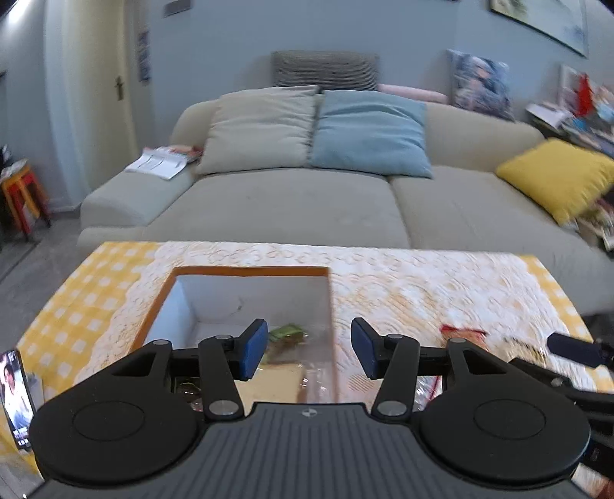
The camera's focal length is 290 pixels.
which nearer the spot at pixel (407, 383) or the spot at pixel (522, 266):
the spot at pixel (407, 383)
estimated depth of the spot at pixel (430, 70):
43.1 inches
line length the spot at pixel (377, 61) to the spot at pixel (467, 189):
30.2 inches
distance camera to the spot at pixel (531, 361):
12.2 inches
